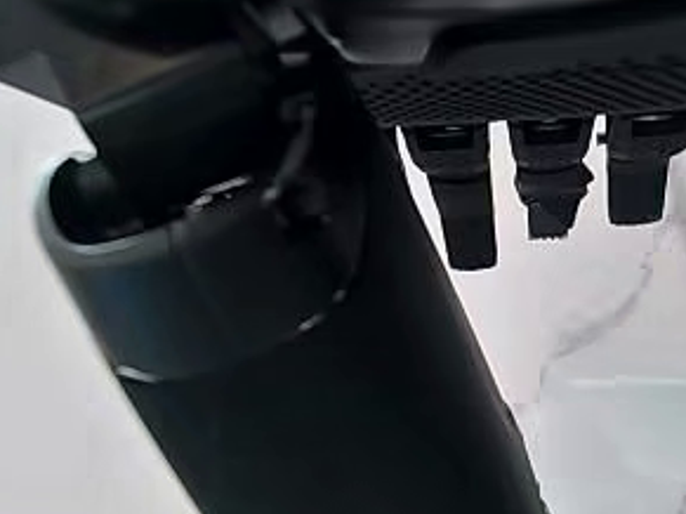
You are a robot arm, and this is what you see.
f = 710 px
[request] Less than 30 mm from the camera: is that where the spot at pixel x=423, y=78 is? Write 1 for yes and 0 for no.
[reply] 0
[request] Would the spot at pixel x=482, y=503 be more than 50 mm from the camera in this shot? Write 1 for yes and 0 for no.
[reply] 1
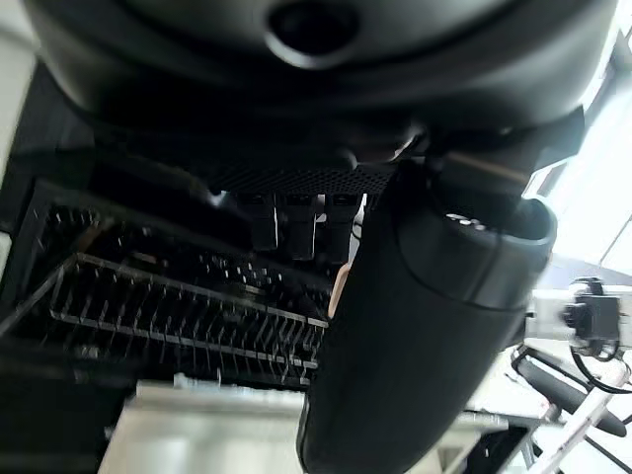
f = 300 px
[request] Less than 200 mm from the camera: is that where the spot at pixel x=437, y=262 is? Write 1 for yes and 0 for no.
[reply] 1
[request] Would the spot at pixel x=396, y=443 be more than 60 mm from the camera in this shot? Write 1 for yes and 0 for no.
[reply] 1
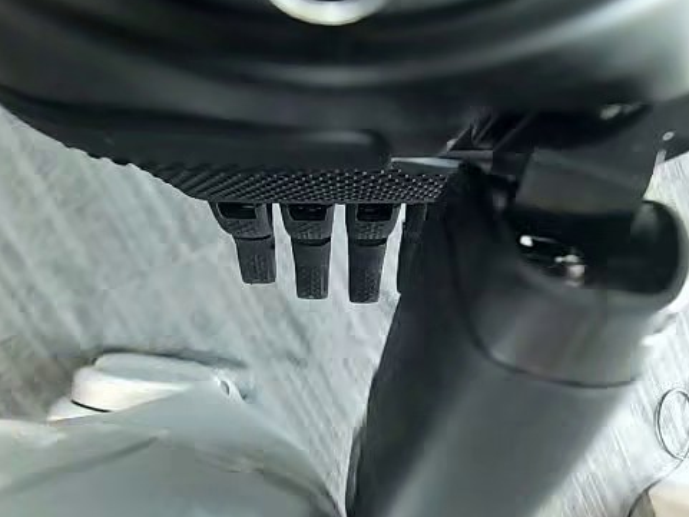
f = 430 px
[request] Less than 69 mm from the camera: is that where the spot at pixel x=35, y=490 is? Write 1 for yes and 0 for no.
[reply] 0
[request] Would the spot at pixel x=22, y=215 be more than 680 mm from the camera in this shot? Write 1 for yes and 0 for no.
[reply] 0
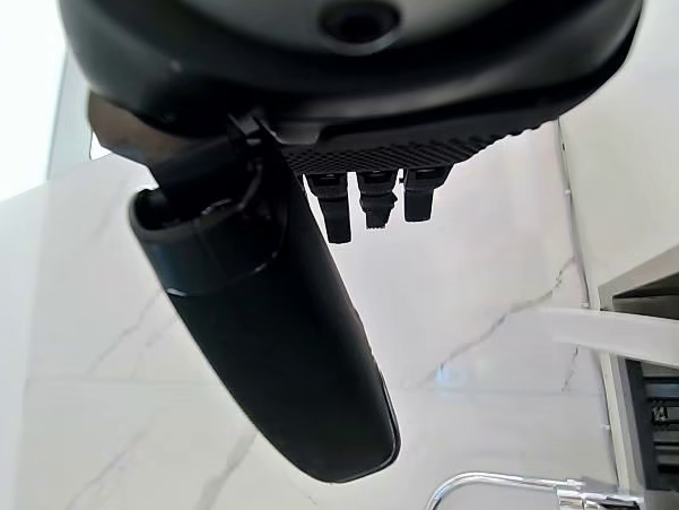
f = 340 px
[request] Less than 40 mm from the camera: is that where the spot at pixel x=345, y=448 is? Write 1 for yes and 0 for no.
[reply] 0
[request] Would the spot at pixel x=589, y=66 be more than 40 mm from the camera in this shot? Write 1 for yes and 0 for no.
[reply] 1
